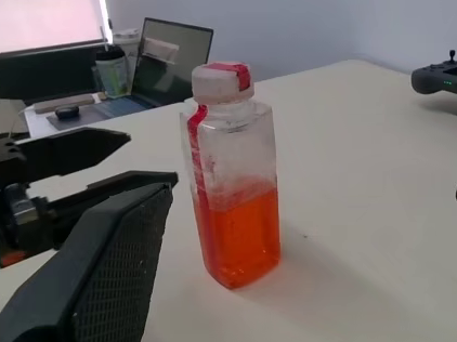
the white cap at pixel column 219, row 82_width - 3.8 cm.
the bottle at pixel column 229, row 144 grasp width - 6.1 cm.
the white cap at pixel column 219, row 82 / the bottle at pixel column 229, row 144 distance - 4.1 cm.
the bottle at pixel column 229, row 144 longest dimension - 16.3 cm.
